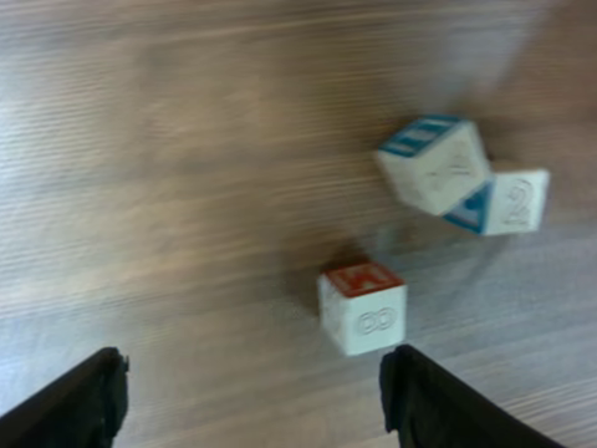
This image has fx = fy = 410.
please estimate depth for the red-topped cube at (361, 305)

Maybe 7.0 in.

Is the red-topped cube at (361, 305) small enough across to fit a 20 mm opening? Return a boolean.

false

